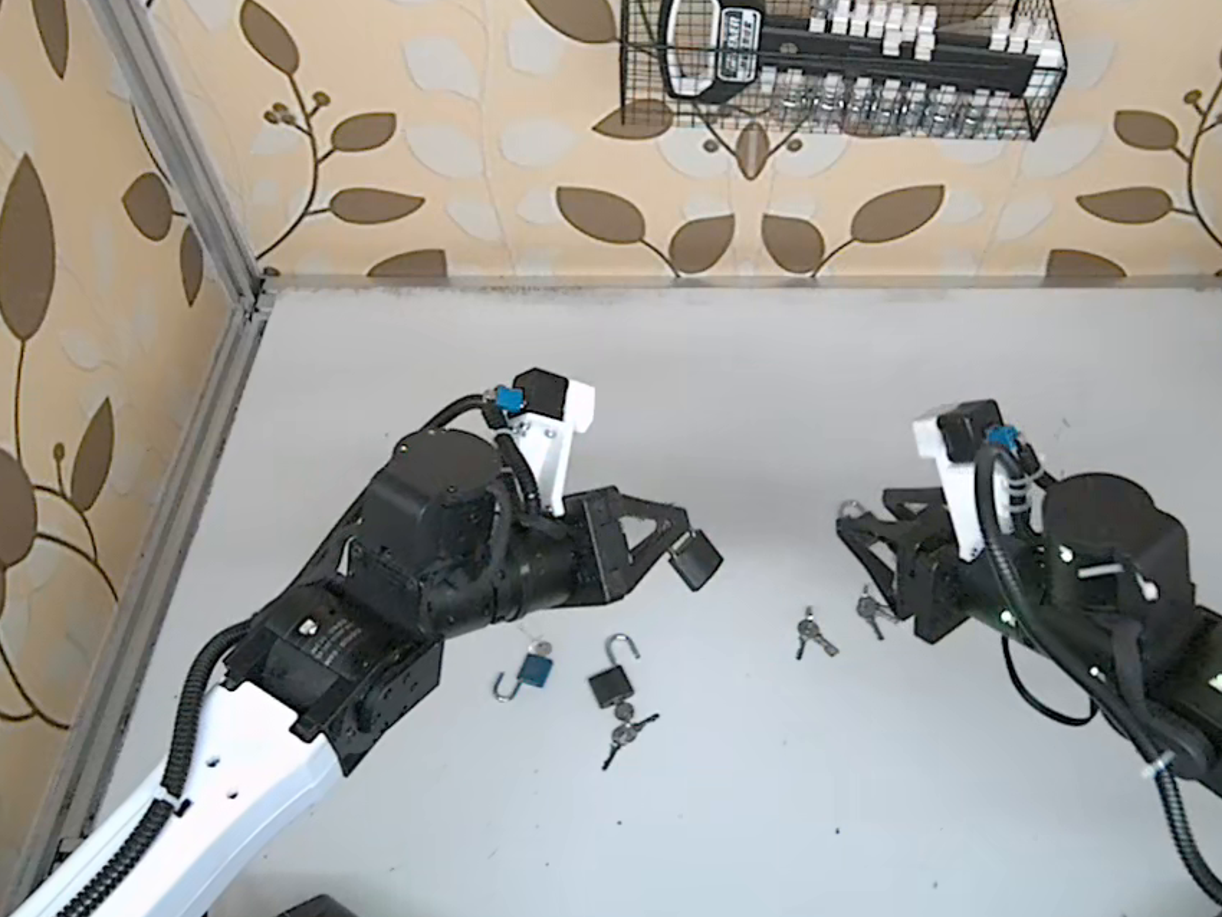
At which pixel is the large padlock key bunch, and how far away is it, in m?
(626, 727), 0.892 m
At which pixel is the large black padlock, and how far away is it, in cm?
(608, 687), 91.6 cm
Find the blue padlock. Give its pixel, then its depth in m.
(535, 670), 0.929 m
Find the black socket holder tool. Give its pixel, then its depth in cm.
(718, 38), 85.7 cm
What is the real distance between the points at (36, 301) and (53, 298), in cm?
1.5
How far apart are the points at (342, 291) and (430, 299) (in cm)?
10.5
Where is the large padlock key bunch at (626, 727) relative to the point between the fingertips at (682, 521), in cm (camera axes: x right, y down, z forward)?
-4.8, 19.8, 18.6
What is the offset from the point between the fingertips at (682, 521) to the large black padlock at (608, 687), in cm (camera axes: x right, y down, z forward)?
-6.4, 17.0, 21.0
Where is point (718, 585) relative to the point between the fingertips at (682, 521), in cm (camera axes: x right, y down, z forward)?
2.4, 4.3, -0.2
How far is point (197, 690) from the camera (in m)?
0.49
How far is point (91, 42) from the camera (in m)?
0.99
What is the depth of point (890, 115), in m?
0.90
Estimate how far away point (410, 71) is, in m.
1.06
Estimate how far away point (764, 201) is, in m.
1.19
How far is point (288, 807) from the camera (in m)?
0.49
